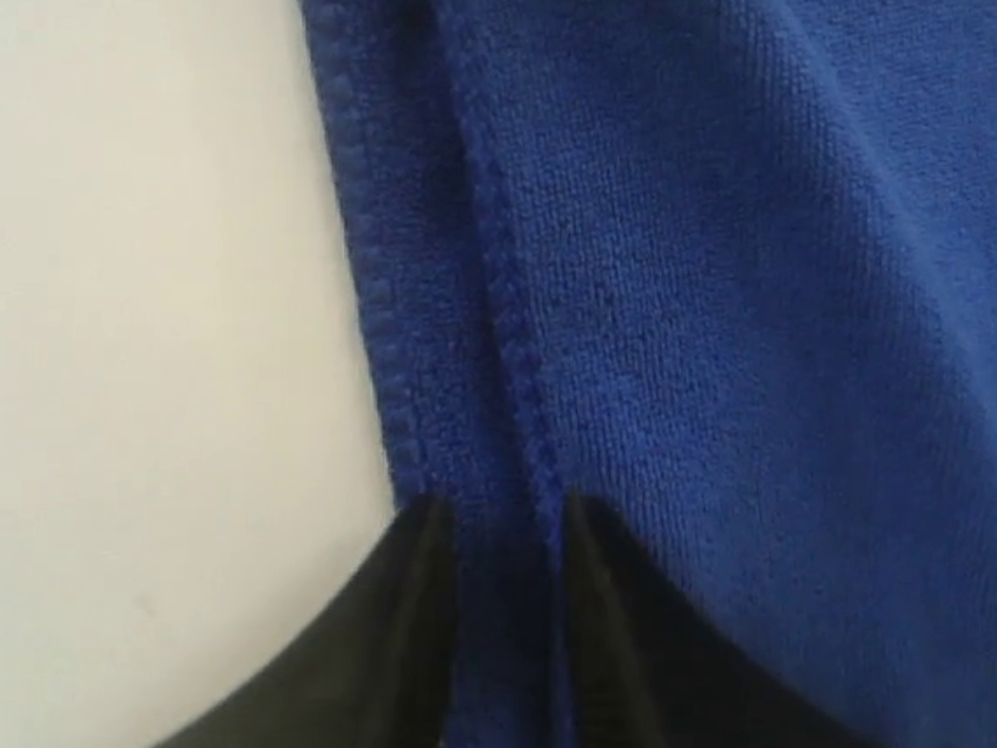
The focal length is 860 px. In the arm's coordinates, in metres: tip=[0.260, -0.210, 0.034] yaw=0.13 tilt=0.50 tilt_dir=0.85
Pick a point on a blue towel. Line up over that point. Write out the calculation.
Blue towel: at (701, 213)
Where the gripper would land: (485, 544)
Gap right in the image ≈ 0.035 m
Gap up in the image ≈ 0.049 m
Image right, in the arm's axes = (cos(yaw), sin(yaw)) = (cos(0.13), sin(0.13)) = (0.992, 0.130)
Image up, in the arm's axes = (-sin(yaw), cos(yaw)) = (-0.130, 0.992)
Move = gap right × image right + gap up × image up = 0.035 × (0.992, 0.130) + 0.049 × (-0.130, 0.992) = (0.028, 0.053) m
Goal = tip + move = (0.260, -0.210) + (0.028, 0.053) = (0.288, -0.157) m
Length of the move = √(0.028² + 0.053²) = 0.060 m
Lined up before moving (within 0.02 m)? 0.060 ≥ 0.02, so no
